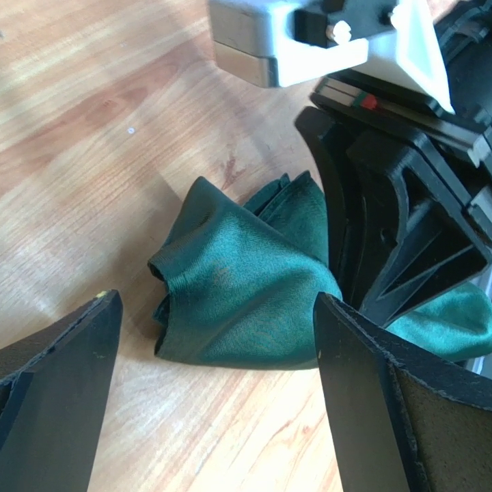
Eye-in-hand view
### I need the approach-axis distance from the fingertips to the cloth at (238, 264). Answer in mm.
About 28 mm, forward only.

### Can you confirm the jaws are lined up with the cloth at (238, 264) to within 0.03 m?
Yes

